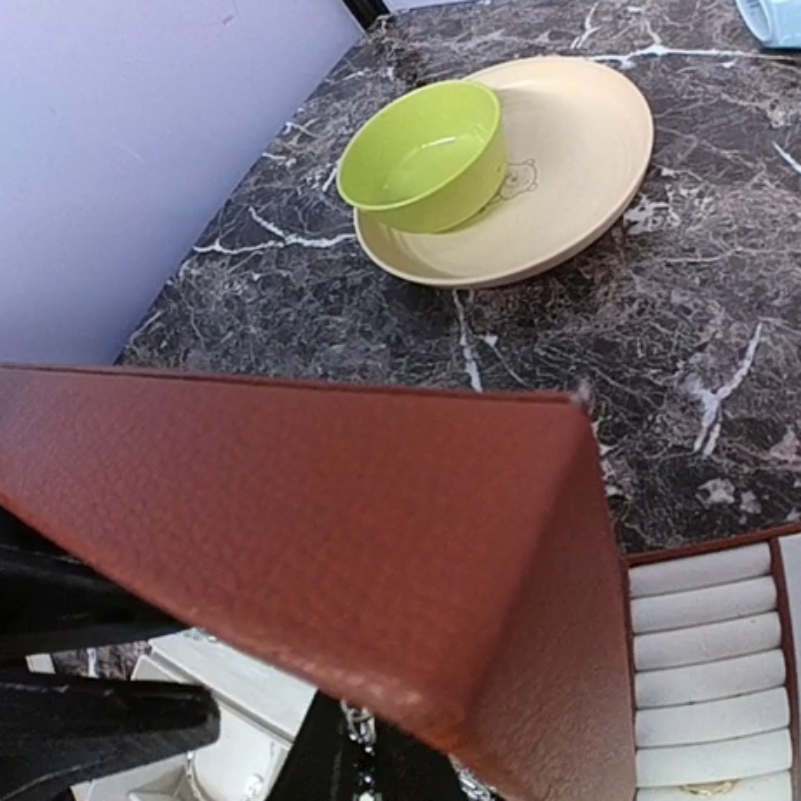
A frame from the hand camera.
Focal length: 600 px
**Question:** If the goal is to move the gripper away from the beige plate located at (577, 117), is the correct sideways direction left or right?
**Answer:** left

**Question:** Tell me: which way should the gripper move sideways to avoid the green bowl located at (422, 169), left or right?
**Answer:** left

